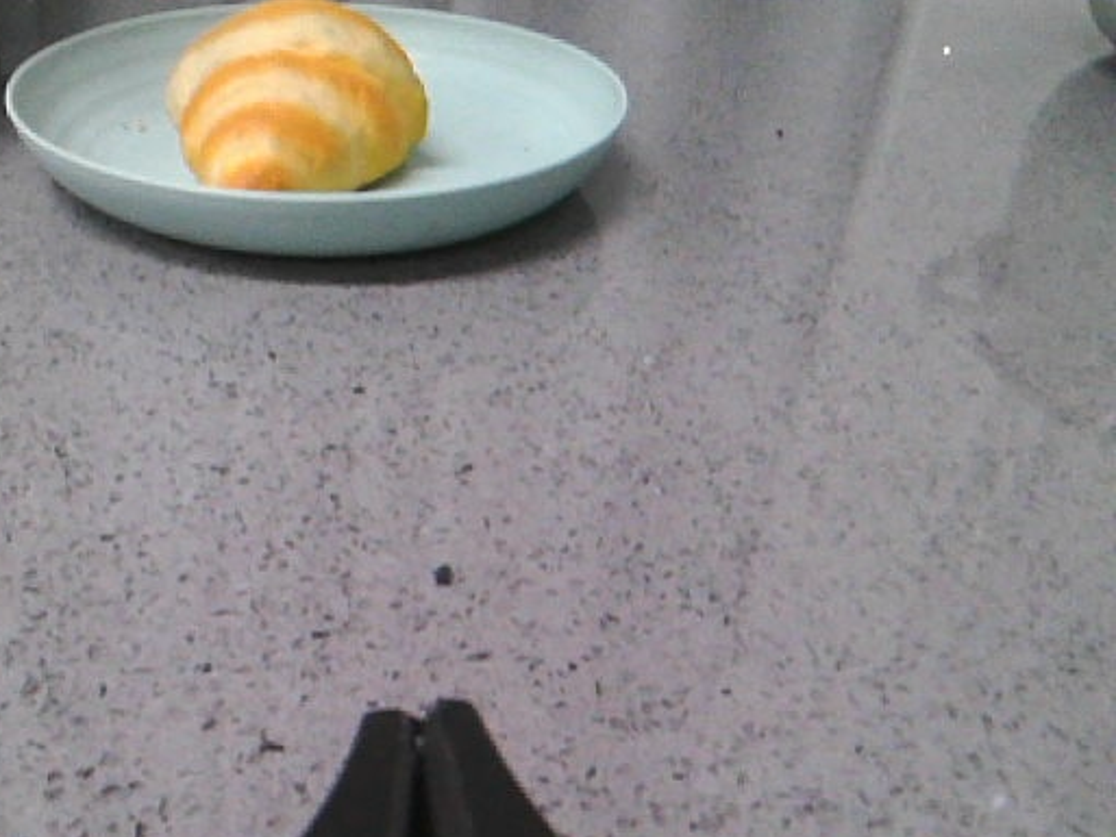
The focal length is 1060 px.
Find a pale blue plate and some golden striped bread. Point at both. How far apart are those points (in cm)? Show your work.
Pale blue plate: pixel (529, 109), depth ~ 39.4 cm
Golden striped bread: pixel (296, 94), depth ~ 31.4 cm
Offset in the image plane ~ 8.0 cm
Depth offset = 39.4 - 31.4 = 8.0 cm
Straight-line distance = sqrt(offset in the image plane**2 + depth offset**2) = sqrt(8.0**2 + 8.0**2) = 11.3 cm
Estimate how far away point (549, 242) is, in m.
0.324
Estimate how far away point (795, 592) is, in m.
0.198
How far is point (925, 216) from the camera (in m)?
0.344
